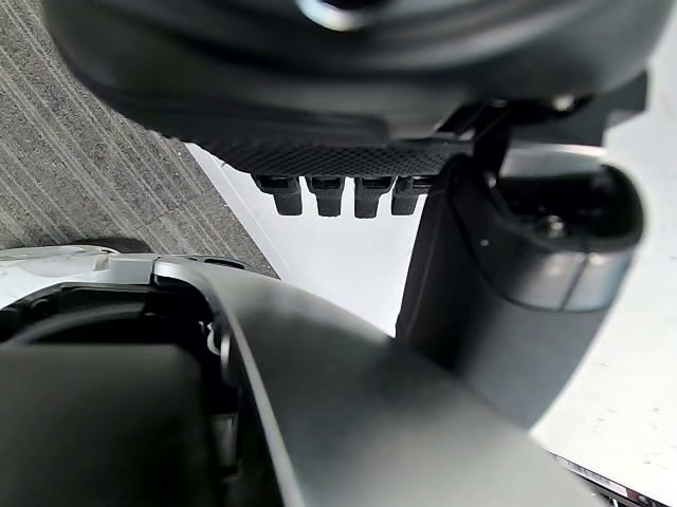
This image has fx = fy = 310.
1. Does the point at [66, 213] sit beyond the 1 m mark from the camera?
no
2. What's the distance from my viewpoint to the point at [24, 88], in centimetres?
Its depth is about 44 cm.
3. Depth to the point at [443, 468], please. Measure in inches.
Its depth is about 2 in.
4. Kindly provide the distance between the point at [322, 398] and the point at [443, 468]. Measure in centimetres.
Roughly 2 cm.
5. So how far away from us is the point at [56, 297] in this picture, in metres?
Approximately 0.10 m.
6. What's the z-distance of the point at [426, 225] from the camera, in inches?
3 in, roughly.
